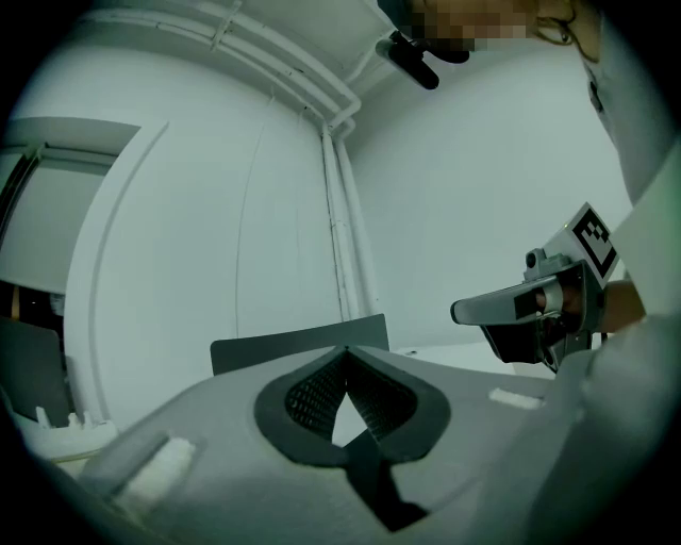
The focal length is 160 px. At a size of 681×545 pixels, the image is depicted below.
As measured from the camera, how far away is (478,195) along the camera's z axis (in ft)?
2.49

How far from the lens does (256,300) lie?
0.54 metres

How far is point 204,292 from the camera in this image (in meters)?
0.41

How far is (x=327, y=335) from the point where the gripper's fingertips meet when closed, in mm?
507

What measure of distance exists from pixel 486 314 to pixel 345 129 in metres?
1.84

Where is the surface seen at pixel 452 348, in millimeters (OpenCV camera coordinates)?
(608, 437, 728)

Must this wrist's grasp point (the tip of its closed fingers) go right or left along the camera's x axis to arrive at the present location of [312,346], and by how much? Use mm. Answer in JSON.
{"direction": "left", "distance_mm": 111}

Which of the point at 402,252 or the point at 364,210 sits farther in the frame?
the point at 364,210

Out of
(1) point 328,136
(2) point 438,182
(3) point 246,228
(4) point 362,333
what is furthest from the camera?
(1) point 328,136

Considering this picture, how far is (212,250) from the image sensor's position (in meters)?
0.46

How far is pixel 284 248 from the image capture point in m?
0.69

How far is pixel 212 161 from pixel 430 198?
1258mm

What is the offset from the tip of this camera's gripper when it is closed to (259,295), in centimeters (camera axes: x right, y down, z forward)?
(-31.5, 4.3, 44.1)

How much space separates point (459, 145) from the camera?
2.703ft

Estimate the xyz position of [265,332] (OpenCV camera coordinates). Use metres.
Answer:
(-0.279, 0.230, 0.529)

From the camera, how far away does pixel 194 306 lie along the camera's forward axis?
0.38 metres

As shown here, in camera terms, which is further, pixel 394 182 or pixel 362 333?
pixel 394 182

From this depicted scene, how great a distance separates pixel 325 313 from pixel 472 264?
2.849 feet

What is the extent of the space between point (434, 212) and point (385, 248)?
42.6 cm

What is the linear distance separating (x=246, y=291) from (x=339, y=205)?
0.76m

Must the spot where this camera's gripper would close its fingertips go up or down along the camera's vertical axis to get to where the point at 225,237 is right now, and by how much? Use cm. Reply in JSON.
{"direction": "up", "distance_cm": 16.9}

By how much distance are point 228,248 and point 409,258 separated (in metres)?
1.02

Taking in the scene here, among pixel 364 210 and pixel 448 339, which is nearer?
pixel 448 339

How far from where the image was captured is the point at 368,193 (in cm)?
132.5

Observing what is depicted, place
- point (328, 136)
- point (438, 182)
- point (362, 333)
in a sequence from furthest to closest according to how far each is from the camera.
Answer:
1. point (328, 136)
2. point (438, 182)
3. point (362, 333)

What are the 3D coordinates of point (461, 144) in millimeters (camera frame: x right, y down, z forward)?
(854, -900, 813)

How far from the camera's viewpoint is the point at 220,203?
51.2 centimetres
